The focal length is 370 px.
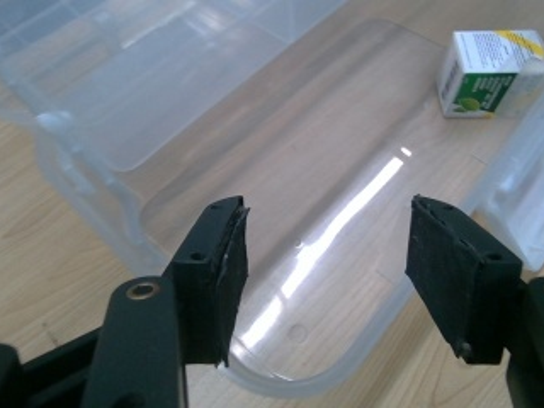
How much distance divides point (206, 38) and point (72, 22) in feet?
0.500

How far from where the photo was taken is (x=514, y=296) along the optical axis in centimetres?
6.8

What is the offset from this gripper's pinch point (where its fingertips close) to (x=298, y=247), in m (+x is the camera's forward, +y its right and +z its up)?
(0.141, 0.003, -0.022)

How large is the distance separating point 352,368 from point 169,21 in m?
0.367

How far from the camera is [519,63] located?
0.250 m

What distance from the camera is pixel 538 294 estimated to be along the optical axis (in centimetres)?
6.2

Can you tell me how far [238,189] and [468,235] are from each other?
8.51 inches

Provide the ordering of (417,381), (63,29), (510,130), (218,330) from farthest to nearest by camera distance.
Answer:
(63,29) > (510,130) > (417,381) > (218,330)

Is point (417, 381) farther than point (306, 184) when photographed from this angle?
No

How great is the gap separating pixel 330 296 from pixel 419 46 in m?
0.248

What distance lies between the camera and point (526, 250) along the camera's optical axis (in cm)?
17.8

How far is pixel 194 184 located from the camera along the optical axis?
0.287m

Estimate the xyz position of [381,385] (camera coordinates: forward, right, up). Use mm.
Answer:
(210, 63, -105)

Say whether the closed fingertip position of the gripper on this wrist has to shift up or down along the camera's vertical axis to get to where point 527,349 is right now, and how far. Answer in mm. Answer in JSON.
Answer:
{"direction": "down", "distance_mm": 18}

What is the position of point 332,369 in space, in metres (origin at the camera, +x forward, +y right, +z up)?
(0.217, 0.036, -0.098)

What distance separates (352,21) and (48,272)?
343 millimetres

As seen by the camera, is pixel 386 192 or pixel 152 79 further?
pixel 152 79

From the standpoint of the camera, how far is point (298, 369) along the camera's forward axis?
0.718 feet

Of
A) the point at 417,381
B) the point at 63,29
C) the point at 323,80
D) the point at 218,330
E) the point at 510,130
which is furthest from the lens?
the point at 63,29

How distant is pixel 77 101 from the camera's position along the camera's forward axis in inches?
13.45

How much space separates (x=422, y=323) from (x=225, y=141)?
0.649 feet

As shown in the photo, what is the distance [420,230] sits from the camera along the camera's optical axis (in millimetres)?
93

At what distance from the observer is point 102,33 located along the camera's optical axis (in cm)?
38.5

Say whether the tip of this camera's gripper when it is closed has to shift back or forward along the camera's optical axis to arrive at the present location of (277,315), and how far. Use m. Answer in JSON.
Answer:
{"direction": "forward", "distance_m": 0.122}

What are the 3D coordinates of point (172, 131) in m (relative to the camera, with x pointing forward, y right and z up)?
(0.314, -0.083, 0.061)

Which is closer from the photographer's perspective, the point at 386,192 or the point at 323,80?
the point at 386,192

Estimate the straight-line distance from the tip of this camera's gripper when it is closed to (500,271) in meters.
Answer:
0.054
